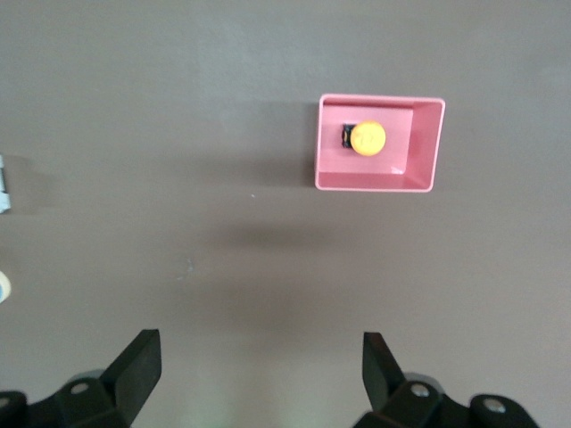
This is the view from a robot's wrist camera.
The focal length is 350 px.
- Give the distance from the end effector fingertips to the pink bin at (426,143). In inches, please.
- roughly 14.1 inches
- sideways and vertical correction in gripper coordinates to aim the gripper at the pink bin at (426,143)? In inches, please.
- 7.4 inches to the right; 4.7 inches up
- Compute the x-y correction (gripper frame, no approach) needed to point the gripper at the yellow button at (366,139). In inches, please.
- 4.0 inches to the right; 4.6 inches up
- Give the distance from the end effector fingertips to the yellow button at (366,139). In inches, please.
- roughly 11.1 inches
